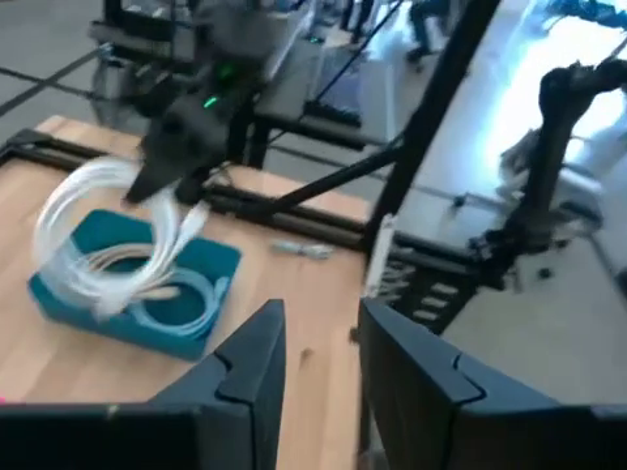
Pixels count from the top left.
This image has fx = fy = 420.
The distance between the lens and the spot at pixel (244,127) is 106.4 cm.
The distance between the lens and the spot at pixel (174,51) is 100.7 cm.
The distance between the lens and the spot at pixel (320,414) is 57.4 cm.
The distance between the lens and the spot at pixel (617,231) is 292.6 cm.
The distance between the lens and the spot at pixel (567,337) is 204.6 cm.
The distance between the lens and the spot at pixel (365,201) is 95.8 cm.
